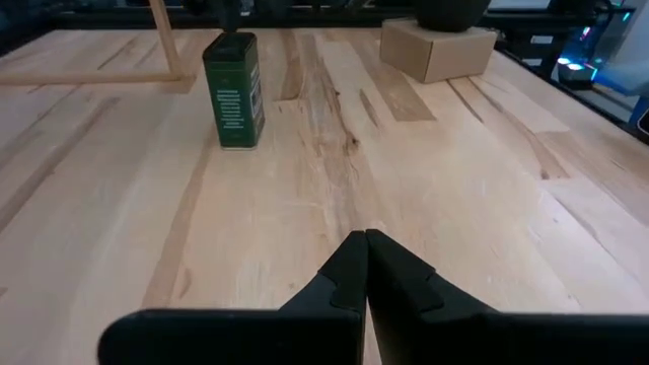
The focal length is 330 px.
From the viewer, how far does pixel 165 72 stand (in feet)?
1.33

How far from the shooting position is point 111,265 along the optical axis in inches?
7.62

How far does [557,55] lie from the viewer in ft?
2.01

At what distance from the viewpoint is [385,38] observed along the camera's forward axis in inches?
17.50

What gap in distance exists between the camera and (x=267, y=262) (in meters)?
0.20

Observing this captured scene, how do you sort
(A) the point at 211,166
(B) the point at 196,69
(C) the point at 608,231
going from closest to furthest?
(C) the point at 608,231 < (A) the point at 211,166 < (B) the point at 196,69

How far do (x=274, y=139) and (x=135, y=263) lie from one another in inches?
6.17

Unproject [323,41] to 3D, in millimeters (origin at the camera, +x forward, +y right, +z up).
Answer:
(531, -6, 236)

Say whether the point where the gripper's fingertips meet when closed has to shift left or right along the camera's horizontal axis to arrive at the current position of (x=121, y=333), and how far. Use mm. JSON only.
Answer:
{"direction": "left", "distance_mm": 33}

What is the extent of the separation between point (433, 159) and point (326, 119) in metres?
0.12

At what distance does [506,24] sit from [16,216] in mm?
705

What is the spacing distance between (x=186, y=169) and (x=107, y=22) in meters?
0.50

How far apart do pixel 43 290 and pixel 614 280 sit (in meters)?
0.32

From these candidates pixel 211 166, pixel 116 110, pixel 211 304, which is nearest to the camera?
pixel 211 304

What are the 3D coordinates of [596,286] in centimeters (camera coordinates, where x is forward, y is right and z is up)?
(18.4, 15.2, -5.6)

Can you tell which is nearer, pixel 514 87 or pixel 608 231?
pixel 608 231

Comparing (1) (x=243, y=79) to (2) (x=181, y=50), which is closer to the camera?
(1) (x=243, y=79)

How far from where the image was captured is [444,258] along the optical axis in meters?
0.20

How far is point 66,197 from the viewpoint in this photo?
24.1cm

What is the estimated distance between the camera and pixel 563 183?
0.26m

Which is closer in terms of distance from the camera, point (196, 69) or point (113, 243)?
point (113, 243)

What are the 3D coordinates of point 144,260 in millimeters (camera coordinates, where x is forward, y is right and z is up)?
(197, -111, -44)

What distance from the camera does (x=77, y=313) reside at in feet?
0.56

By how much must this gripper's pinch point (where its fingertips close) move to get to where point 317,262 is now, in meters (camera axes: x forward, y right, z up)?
(0.088, -0.016, -0.026)

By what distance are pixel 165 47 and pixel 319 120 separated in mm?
213

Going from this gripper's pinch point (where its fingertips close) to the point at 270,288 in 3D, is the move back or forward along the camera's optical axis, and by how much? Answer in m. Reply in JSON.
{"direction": "forward", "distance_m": 0.073}

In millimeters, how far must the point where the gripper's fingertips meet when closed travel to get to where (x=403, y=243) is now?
107
